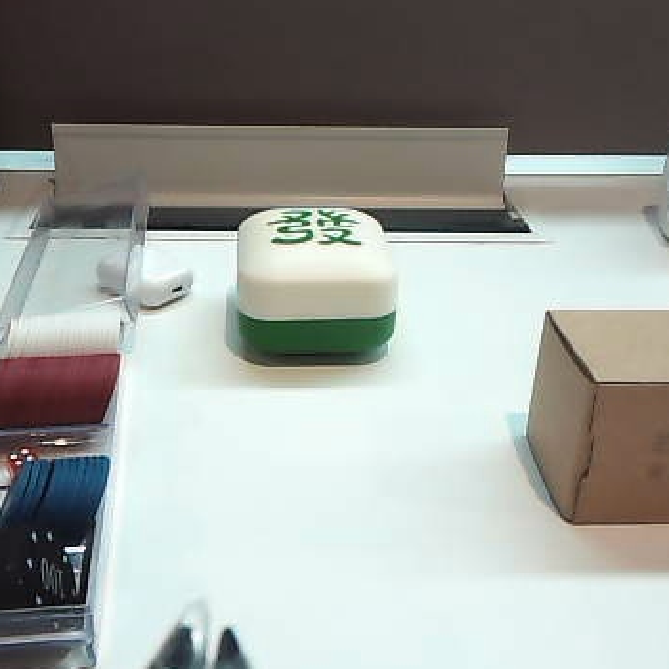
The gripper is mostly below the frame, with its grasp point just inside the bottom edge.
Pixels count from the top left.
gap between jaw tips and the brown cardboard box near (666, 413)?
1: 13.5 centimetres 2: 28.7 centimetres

2

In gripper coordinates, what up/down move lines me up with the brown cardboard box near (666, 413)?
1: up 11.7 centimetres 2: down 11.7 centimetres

2

